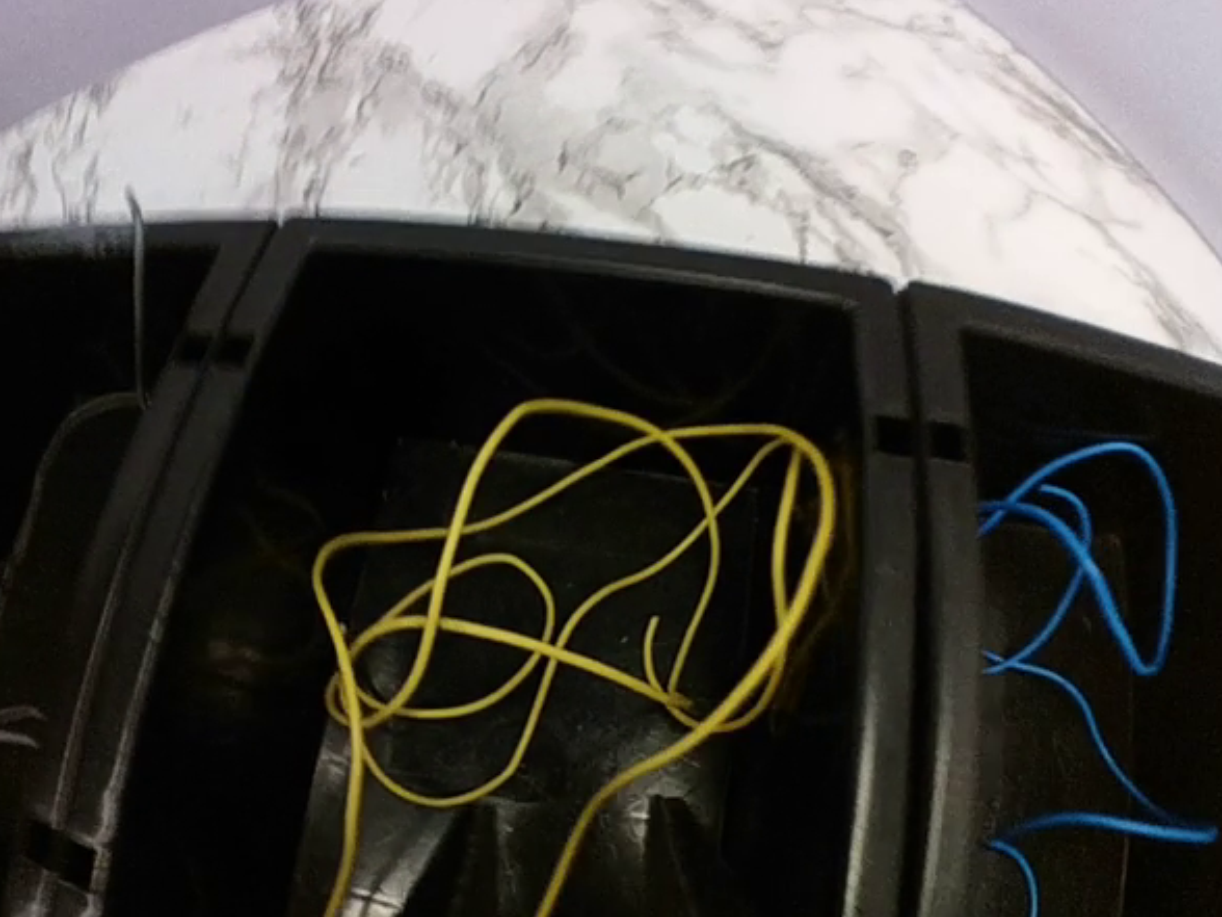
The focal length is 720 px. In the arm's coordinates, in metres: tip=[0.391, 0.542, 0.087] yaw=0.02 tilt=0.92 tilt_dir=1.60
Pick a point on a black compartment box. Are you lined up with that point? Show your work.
Black compartment box: at (1021, 387)
Where the gripper would land, going straight down: (574, 824)
Error right in the picture ≈ 0.092 m
Error up in the picture ≈ 0.074 m
Picture right, in the arm's axes = (cos(yaw), sin(yaw)) = (cos(0.02), sin(0.02)) = (1.000, 0.020)
Picture up, in the arm's axes = (-sin(yaw), cos(yaw)) = (-0.020, 1.000)
Move = error right × picture right + error up × picture up = 0.092 × (1.000, 0.020) + 0.074 × (-0.020, 1.000) = (0.091, 0.076) m
Goal = tip + move = (0.391, 0.542) + (0.091, 0.076) = (0.482, 0.618) m
Distance to move = √(0.091² + 0.076²) = 0.119 m
Lined up (within 0.02 m)? 0.119 ≥ 0.02, so no
